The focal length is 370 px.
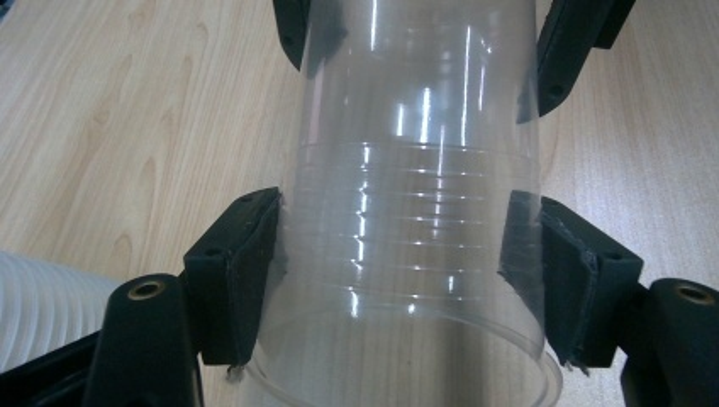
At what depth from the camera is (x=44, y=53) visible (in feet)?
1.044

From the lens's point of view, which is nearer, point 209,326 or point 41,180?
point 209,326

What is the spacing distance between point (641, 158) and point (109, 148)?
0.987ft

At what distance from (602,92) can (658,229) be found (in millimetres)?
68

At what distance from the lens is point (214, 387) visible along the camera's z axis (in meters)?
0.161

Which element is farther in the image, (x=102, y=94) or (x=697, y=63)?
(x=102, y=94)

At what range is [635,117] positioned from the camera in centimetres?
16.1

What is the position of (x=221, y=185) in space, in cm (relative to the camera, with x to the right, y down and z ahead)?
(-7.8, -1.0, 20.6)

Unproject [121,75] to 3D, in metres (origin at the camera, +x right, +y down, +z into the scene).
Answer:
(-0.180, -0.097, 0.276)

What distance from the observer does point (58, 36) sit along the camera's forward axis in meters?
0.325

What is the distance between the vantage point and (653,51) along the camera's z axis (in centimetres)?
17.1

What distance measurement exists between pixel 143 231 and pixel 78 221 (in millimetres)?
53

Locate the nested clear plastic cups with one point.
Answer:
(406, 211)

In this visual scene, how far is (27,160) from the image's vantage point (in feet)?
0.865

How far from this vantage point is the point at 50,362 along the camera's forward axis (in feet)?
0.204

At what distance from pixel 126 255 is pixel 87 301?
0.066 m

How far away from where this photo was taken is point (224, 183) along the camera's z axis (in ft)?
0.676

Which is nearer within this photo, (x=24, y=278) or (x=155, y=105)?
(x=24, y=278)
